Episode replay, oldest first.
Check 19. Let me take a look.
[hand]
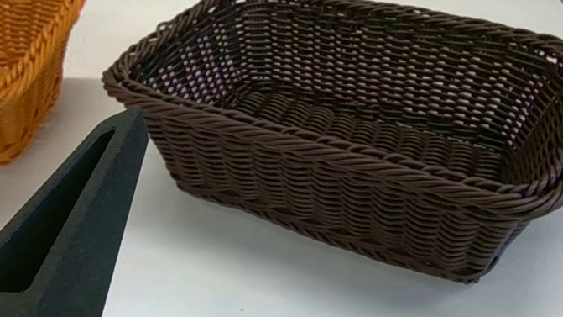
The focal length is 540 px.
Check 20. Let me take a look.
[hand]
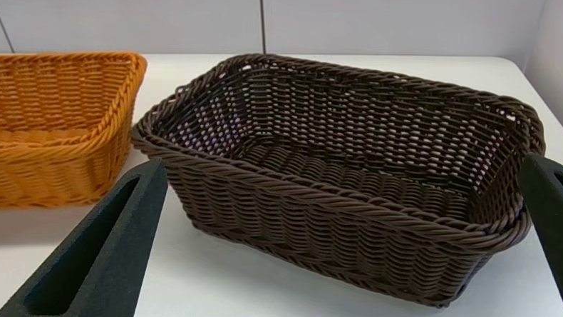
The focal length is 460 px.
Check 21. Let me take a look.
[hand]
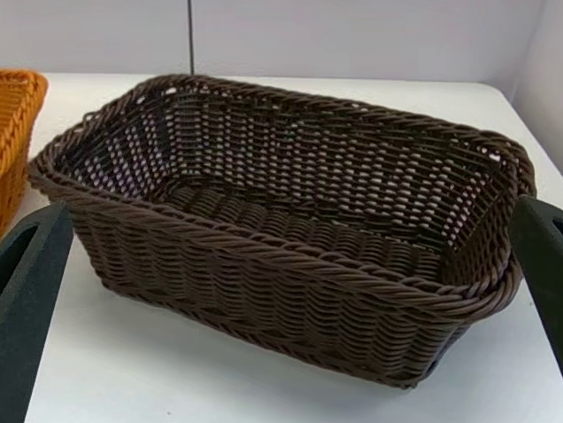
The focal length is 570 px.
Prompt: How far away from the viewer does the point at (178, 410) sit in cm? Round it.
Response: about 29 centimeters

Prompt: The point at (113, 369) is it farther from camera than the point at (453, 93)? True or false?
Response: false

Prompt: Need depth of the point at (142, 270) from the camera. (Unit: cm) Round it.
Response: about 32 centimeters

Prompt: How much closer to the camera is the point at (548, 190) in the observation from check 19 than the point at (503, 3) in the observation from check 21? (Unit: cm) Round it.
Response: 38 centimeters

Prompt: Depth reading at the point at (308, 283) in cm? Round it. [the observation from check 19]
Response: about 31 centimeters

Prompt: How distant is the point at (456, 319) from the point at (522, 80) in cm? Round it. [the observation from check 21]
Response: about 49 centimeters

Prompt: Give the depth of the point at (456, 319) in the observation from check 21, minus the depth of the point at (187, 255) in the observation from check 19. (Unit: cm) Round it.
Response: -9 centimeters

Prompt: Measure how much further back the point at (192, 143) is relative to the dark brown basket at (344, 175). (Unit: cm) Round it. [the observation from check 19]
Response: about 4 centimeters

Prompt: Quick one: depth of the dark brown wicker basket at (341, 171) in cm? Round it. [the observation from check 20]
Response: about 41 centimeters

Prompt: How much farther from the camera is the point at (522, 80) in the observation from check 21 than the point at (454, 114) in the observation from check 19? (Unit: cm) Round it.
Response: 26 centimeters

